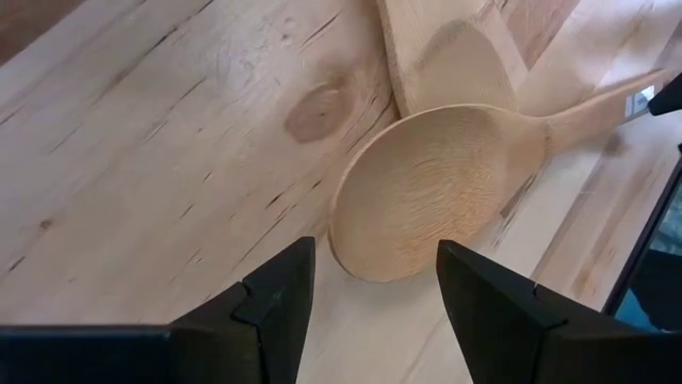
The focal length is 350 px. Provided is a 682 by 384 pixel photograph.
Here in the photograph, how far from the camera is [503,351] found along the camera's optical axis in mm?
69

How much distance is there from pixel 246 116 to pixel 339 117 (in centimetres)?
3.3

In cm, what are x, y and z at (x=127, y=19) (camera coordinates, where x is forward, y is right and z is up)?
(9.0, -5.7, 4.6)

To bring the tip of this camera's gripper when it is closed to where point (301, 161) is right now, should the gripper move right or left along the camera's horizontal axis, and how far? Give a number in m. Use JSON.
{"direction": "left", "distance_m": 0.025}

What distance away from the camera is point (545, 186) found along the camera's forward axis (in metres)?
0.194

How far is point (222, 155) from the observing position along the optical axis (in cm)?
10.6

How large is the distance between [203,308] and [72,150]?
6.0 centimetres

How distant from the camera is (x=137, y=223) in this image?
0.318 ft

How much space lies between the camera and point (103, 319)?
0.095 metres

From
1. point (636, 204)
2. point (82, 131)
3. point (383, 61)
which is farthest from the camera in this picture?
point (636, 204)

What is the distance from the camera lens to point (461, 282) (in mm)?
86

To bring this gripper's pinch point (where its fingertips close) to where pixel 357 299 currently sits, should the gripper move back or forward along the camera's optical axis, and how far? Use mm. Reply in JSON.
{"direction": "forward", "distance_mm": 28}

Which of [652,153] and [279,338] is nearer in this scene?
[279,338]

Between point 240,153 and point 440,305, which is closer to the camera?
point 240,153

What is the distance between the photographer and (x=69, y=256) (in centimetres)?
9.0

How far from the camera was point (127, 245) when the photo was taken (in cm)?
9.6

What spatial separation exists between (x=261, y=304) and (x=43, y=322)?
0.069 metres

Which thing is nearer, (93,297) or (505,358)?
(505,358)

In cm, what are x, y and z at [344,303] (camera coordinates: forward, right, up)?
(13.5, 0.1, -4.3)

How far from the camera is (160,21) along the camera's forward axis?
0.094 m

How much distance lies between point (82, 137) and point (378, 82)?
0.314ft

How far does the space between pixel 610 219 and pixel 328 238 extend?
0.224 m

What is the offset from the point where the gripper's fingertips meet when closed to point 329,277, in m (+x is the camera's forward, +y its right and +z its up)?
(0.021, -0.015, -0.012)

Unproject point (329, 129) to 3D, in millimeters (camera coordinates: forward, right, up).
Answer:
(123, -5, 23)

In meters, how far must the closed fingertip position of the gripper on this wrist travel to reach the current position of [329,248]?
0.023

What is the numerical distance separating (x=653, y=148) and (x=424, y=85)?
0.806 ft

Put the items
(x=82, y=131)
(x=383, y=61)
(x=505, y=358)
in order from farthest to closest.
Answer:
(x=383, y=61)
(x=82, y=131)
(x=505, y=358)
